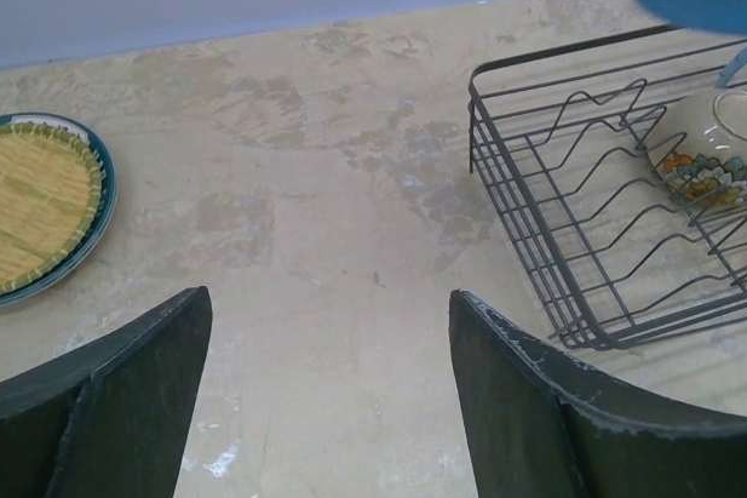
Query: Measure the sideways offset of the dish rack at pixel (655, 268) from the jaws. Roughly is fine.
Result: The horizontal offset in the image from the tool tip to the dish rack at pixel (655, 268) is 284 millimeters to the right.
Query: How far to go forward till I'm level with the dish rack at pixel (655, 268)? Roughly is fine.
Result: The along-axis distance from the fingertips to the dish rack at pixel (655, 268) works out to 200 millimeters.
